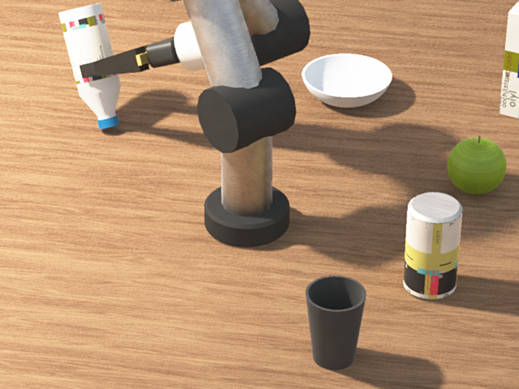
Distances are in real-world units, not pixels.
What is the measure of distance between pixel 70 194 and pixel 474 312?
1.918 ft

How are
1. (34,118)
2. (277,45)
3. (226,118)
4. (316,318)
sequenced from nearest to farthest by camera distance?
(316,318), (226,118), (277,45), (34,118)

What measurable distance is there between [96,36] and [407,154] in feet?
1.547

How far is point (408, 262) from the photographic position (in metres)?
2.017

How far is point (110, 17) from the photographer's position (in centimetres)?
267.7

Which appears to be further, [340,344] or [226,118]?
[226,118]

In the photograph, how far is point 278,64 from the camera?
254.3cm

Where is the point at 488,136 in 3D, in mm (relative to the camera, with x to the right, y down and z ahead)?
(330, -84, 2361)

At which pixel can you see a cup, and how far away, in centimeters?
(335, 319), 186.3 centimeters

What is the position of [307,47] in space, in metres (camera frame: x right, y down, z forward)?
(0.076, -0.233, 2.590)

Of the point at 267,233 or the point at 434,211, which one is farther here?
the point at 267,233

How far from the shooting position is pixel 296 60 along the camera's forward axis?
8.380 ft

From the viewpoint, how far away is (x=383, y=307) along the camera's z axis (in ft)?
6.616

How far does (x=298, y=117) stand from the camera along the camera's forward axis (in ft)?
7.890

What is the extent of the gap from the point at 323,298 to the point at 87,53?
60.4cm

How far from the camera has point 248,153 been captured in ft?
6.797

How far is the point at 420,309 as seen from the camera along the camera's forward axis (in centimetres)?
201.4

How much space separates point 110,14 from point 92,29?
37.3 cm

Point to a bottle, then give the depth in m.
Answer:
[91,49], 2.321 m
